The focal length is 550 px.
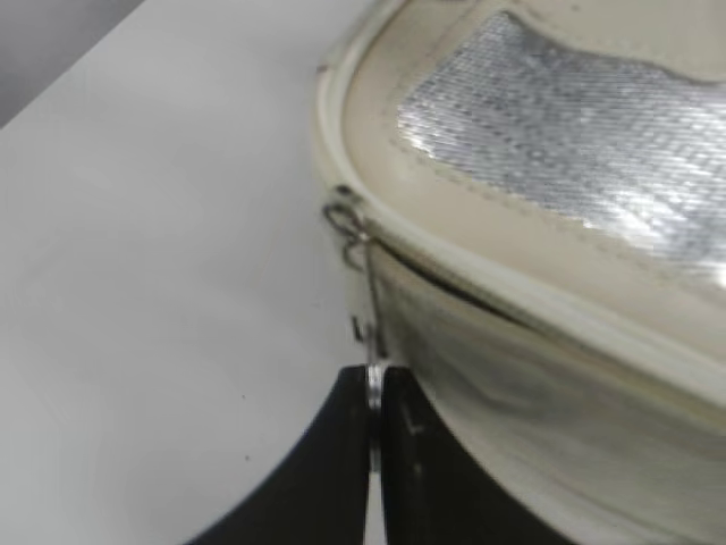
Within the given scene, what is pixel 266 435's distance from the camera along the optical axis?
8.03 inches

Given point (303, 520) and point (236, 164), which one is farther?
point (236, 164)

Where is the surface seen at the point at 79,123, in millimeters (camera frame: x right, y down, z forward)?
(-140, -65, 275)

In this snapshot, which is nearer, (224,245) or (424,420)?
(424,420)

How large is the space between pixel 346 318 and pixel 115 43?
202mm

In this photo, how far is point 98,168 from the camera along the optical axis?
26.2 cm

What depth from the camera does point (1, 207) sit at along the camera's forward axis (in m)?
0.252

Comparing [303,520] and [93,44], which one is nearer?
[303,520]

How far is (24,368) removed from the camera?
0.217 m

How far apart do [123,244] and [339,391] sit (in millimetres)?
174

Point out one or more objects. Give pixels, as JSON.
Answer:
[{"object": "zipper track", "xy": [452, 281]}, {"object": "slider", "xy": [347, 226]}]

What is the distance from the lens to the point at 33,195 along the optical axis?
0.255 metres

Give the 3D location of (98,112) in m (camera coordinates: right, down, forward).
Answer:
(-0.133, -0.071, 0.278)

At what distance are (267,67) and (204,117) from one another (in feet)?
0.138

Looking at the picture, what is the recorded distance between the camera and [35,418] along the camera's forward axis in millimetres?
209

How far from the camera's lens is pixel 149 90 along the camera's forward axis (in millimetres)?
282

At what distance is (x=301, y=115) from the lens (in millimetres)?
269

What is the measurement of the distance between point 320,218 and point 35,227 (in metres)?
0.125
